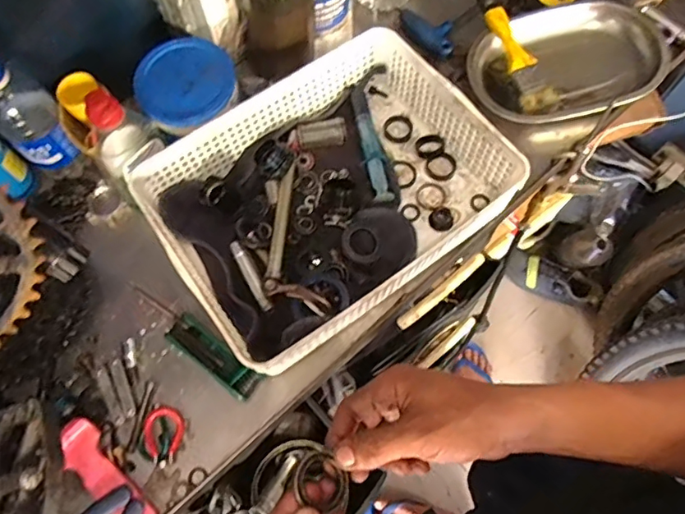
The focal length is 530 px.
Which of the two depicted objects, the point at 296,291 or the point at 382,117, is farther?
the point at 382,117

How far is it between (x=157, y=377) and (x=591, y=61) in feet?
2.08

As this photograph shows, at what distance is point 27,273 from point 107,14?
1.229ft

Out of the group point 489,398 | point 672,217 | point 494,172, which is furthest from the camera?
point 672,217

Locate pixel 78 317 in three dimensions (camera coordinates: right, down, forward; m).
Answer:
(-0.267, 0.061, 0.533)

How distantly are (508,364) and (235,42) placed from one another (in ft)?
3.48

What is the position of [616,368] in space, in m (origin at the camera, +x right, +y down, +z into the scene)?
(0.558, 0.227, 1.075)

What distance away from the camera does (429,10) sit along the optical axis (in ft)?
2.44

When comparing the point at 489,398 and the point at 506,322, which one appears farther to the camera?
the point at 506,322

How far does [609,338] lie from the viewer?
1204 millimetres

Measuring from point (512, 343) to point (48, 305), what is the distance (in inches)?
44.32

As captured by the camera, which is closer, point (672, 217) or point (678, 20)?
point (678, 20)

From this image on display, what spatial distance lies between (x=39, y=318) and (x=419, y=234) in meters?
0.39

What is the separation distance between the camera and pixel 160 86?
54.7 centimetres

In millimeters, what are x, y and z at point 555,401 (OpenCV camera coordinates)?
(145, 99, 360)

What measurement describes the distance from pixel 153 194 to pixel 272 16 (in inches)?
8.89

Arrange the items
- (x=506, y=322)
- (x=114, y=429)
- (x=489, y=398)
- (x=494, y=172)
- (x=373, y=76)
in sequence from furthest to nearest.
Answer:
(x=506, y=322)
(x=373, y=76)
(x=494, y=172)
(x=114, y=429)
(x=489, y=398)

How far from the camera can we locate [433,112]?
0.59 metres

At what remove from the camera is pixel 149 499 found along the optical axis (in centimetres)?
48.6

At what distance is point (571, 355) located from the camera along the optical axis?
1.34 m

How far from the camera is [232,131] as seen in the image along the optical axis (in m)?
0.56

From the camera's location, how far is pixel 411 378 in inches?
15.03

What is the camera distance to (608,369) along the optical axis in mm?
1084
